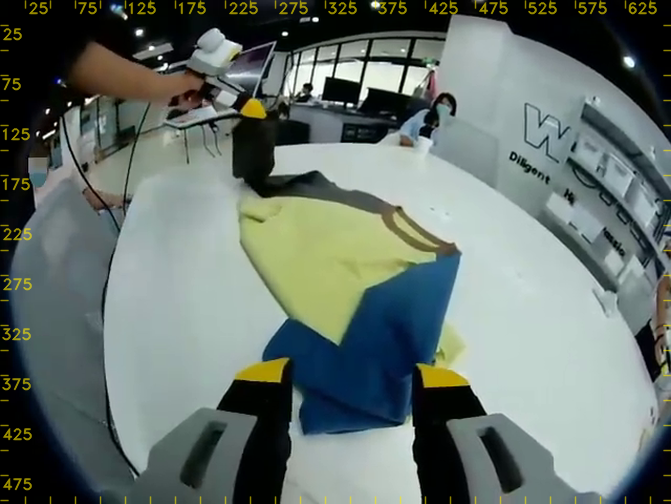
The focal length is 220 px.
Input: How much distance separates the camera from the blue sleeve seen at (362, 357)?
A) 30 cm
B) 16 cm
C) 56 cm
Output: B
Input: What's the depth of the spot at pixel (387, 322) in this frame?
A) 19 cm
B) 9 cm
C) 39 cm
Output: A
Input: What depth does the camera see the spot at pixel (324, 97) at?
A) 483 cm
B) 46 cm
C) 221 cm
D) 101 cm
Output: C
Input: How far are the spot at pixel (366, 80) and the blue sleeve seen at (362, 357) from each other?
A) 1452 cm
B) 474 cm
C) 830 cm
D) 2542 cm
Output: B
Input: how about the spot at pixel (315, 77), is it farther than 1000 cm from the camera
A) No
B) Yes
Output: A
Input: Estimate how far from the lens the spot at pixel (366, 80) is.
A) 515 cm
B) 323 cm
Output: B
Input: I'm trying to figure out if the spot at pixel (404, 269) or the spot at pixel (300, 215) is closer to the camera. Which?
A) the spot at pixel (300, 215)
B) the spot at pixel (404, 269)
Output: B
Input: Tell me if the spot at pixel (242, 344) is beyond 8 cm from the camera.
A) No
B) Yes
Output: B
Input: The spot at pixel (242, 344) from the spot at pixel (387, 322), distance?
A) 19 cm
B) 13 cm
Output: B
